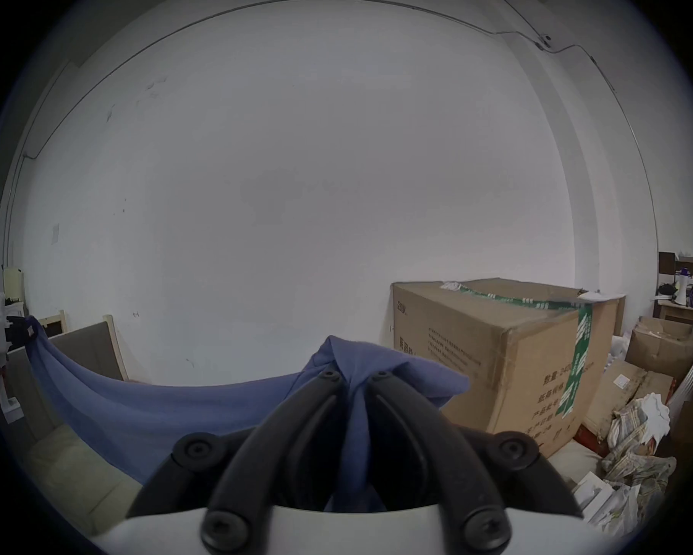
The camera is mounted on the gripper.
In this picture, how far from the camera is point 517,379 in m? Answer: 0.241
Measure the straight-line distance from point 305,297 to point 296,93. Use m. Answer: 0.927
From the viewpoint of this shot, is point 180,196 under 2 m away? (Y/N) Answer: Y.
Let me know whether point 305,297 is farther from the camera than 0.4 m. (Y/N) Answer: Y.
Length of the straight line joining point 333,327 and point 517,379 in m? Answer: 0.676
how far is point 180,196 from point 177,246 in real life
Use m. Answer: 0.228
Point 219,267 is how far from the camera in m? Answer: 0.787
